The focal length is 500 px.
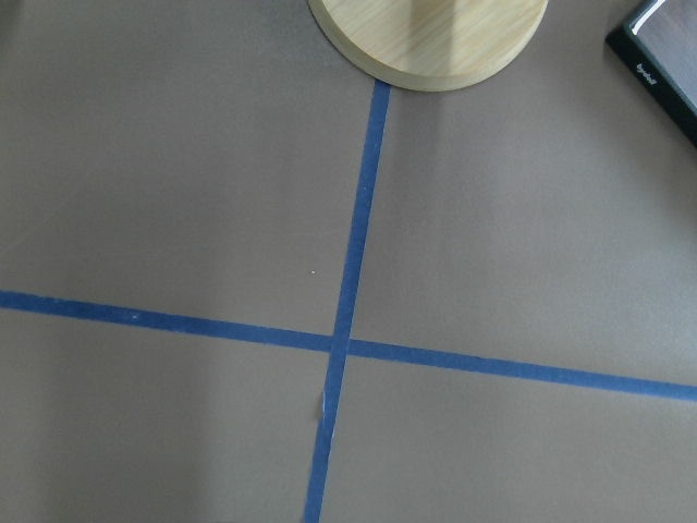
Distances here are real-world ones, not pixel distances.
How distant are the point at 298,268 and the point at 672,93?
0.25 metres

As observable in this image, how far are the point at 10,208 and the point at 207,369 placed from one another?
0.459 feet

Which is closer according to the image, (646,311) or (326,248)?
(326,248)

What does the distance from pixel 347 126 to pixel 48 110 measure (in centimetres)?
16.6

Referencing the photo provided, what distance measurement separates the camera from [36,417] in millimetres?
282

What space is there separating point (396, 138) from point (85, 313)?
0.672ft

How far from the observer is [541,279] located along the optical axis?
314mm

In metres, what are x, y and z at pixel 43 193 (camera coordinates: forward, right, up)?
(0.278, -0.170, 0.037)

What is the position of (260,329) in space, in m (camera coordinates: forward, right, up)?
(0.294, -0.052, -0.041)

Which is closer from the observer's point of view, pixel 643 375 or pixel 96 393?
pixel 96 393

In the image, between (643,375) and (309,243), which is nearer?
(309,243)

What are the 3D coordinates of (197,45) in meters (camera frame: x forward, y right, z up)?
(0.285, -0.086, 0.121)

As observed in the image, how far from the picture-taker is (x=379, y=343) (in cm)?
30.3

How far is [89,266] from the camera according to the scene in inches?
11.11

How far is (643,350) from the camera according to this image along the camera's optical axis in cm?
32.4

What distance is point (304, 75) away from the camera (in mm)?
292

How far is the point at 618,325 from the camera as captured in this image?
1.054 feet

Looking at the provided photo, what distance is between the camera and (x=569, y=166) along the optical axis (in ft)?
1.03

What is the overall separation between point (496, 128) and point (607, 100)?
75mm

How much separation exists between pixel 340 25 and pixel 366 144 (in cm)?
6.6

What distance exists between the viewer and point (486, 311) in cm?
31.1
